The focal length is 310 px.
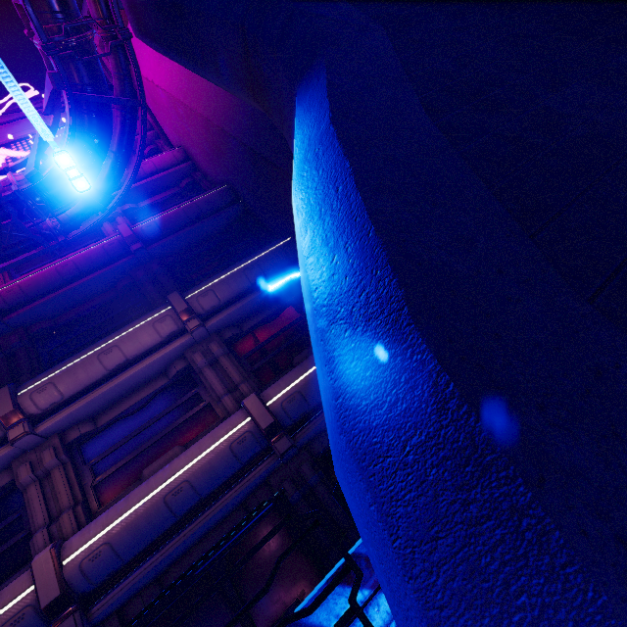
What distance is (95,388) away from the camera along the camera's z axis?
8.97m

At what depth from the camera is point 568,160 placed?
2.00 metres

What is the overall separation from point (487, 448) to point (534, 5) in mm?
6016

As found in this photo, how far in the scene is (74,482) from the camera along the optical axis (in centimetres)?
811

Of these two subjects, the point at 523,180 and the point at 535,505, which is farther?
the point at 523,180

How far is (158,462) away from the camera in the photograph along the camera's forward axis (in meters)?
8.25

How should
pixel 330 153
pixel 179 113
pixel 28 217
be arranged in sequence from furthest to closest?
1. pixel 179 113
2. pixel 28 217
3. pixel 330 153

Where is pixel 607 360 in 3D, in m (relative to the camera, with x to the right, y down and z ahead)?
(0.81, 0.13, 0.86)

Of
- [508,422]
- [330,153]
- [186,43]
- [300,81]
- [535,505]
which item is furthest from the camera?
[186,43]

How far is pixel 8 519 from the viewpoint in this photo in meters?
7.91

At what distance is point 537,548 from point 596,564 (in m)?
0.09

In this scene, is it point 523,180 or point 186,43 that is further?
point 186,43

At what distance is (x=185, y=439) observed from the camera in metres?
8.95

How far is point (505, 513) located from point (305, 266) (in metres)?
1.23

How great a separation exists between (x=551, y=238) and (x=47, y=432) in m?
11.5

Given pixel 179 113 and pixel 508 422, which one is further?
pixel 179 113

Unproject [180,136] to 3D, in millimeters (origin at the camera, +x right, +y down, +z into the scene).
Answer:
(-6534, -8703, 15430)

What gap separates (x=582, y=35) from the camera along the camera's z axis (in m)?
3.35

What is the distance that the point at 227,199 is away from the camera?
13.8m

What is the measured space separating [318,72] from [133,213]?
51.6 feet

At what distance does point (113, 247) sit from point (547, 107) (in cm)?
1351

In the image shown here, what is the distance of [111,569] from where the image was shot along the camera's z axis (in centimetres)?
648

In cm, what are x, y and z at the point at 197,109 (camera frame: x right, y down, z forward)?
(-456, -803, 1232)
